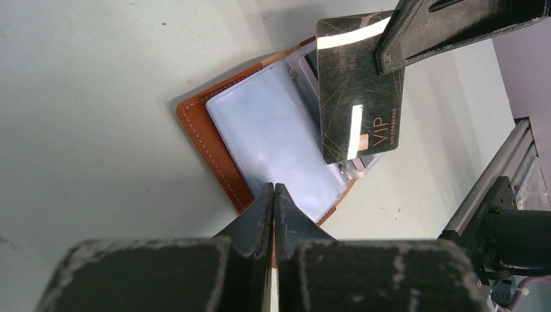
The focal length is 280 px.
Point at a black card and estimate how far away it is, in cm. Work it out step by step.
Position in the image: (360, 93)
Edges: (319, 89), (402, 84)
Span in the image = sqrt((402 - 319)^2 + (89 - 84)^2) = 83 px
Actual span: about 5.2 cm
Distance = focal length * actual span / span in the image = 280 * 5.2 / 83 = 17.5 cm
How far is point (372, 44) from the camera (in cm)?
15.7
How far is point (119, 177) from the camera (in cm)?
11.9
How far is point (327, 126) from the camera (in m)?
0.17
